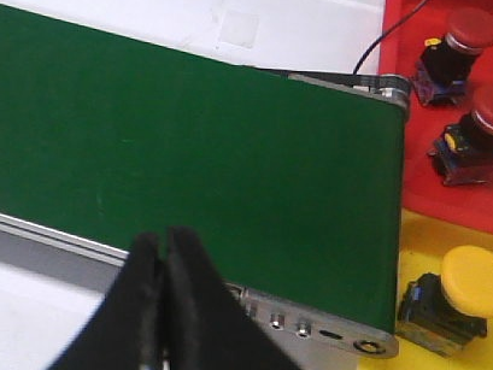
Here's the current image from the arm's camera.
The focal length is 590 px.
In image coordinates, must the red button @ (473, 27) move up or down to reach the yellow button @ (479, 282)?
down
Will moving the gripper forward by 7 centimeters undershoot the yellow button @ (479, 282) at the fingertips?
yes
Based on the image, should the gripper go left or right to approach the red button @ (473, 27)?
right
For horizontal centring in the photo, must the yellow button @ (479, 282) travel left or right?
left
Looking at this image, if the gripper moves 20 centimeters forward, will the fingertips travel beyond the red button @ (473, 27)?
no
